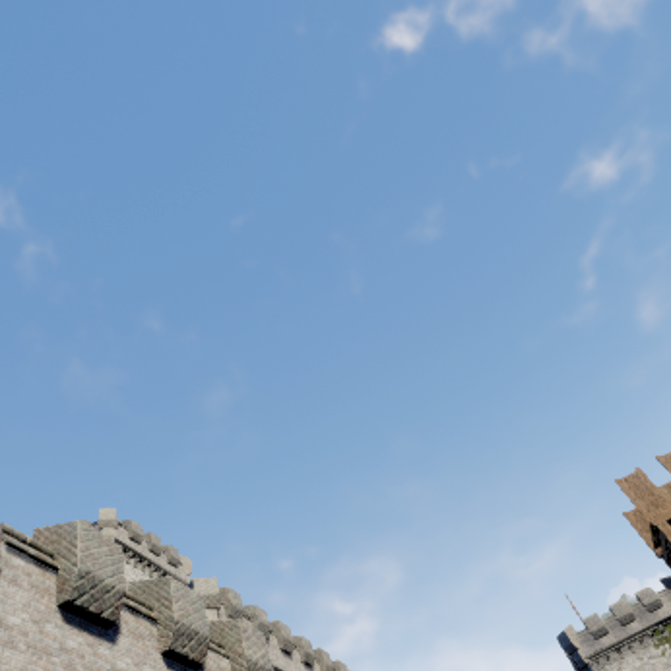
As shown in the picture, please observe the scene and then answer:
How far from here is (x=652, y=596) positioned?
1993 inches

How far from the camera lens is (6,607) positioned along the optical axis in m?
9.69

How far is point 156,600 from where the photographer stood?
13.6 metres

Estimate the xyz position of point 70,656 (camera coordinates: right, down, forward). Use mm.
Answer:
(-4754, 5772, 10254)

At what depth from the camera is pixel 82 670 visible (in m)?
10.3

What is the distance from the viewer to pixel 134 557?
4851 cm

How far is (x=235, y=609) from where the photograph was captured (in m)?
33.3

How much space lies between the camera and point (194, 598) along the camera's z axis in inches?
565

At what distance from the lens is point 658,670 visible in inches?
1869

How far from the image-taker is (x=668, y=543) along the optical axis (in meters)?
23.7

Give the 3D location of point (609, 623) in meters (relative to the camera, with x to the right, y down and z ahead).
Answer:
(23.90, 25.28, 50.96)
